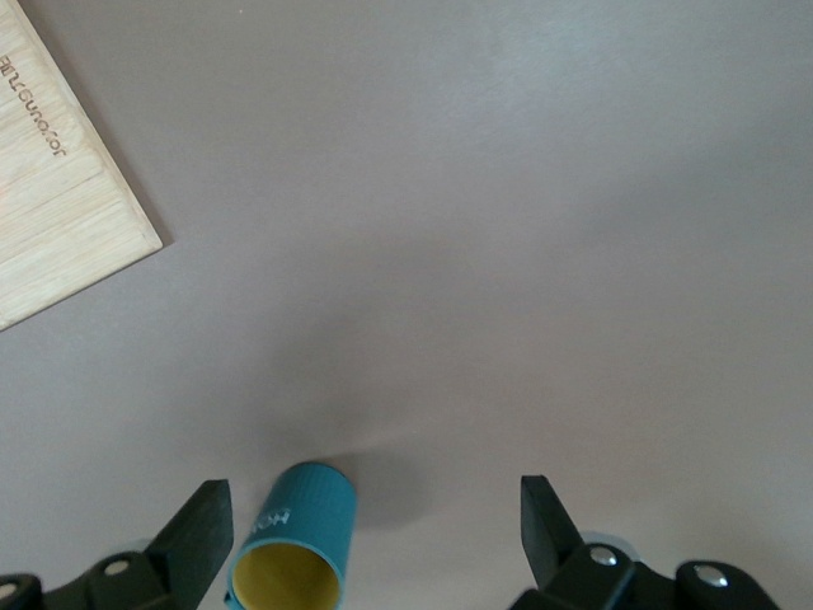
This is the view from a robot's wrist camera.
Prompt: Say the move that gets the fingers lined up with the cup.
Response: 60 mm left, then 108 mm down

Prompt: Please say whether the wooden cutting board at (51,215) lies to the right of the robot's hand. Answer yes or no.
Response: No

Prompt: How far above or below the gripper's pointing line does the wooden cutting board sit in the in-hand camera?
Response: 104 mm up

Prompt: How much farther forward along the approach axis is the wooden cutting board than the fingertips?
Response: About 217 mm

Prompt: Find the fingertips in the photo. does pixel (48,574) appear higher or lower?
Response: Lower

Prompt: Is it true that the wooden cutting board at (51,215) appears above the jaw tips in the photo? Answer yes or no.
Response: Yes

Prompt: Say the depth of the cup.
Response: About 314 mm

